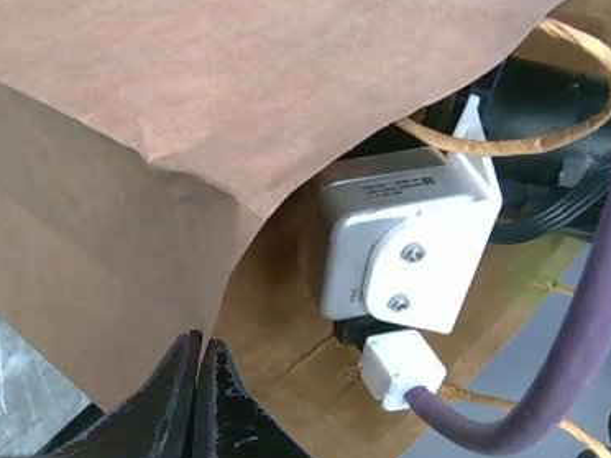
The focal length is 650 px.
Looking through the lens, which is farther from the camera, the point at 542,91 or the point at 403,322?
the point at 542,91

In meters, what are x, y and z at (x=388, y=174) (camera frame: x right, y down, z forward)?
(0.022, -0.014, 0.179)

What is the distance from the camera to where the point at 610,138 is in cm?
21.9

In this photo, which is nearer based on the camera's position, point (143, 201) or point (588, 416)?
point (143, 201)

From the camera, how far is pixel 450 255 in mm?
176

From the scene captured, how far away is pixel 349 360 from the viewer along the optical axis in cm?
21.6

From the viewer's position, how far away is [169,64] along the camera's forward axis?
135mm

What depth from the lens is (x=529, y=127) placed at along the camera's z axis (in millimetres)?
220

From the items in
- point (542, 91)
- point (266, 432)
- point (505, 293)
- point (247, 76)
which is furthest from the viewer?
point (505, 293)

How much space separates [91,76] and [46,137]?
1.6 centimetres

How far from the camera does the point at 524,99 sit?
21.9 centimetres

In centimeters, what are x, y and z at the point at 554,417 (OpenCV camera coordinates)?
(4.5, 3.5, 12.1)

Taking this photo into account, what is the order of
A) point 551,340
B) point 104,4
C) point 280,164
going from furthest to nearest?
1. point 551,340
2. point 104,4
3. point 280,164

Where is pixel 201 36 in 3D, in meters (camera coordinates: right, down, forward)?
(-0.023, -0.042, 0.143)

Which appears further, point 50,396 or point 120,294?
point 50,396

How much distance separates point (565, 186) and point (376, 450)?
11.0 centimetres

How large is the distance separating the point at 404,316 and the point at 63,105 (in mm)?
108

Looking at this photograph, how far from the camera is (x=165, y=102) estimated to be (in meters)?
0.125

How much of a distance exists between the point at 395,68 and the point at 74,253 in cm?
8.3

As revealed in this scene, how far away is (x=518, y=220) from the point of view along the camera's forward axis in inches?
9.35

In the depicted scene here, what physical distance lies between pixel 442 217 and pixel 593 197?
0.084m

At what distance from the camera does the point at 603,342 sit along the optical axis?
0.107m

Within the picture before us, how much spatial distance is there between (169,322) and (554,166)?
14.8cm
